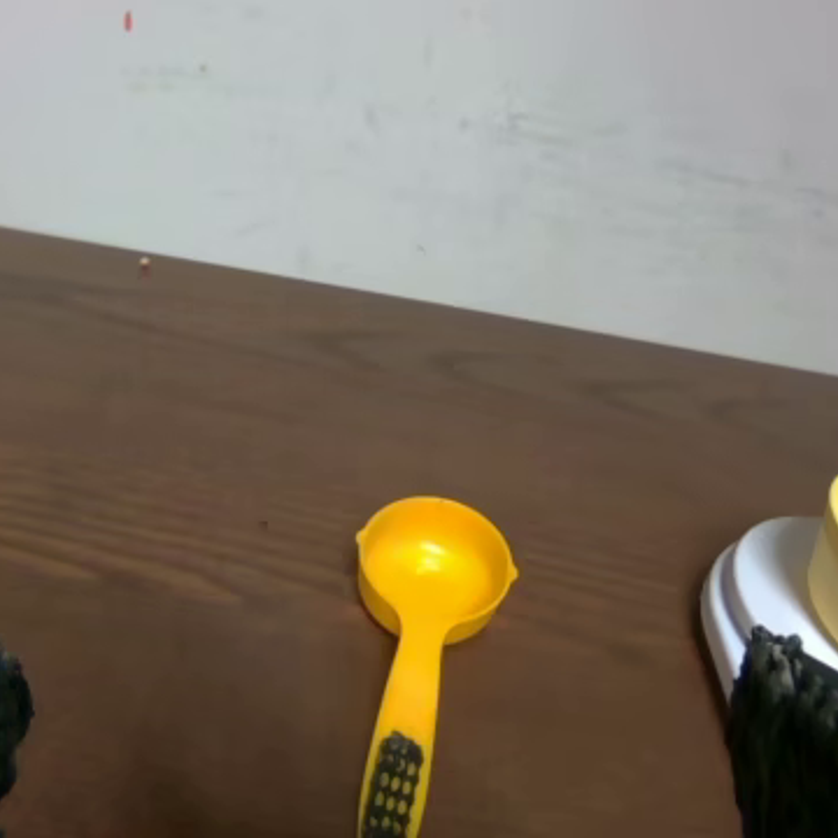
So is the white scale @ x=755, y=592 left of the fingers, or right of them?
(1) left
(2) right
2
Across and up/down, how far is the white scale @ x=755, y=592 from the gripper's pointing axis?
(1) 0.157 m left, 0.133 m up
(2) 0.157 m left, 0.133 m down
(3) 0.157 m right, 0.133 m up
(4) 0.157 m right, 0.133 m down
4
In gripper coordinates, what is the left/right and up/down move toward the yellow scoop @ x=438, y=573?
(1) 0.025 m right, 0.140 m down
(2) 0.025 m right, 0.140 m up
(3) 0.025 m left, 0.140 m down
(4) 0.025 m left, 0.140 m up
1
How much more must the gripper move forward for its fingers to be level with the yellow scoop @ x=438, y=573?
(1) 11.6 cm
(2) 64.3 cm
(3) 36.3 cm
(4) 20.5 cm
4
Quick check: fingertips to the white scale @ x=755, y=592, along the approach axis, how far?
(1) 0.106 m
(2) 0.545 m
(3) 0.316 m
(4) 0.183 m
4
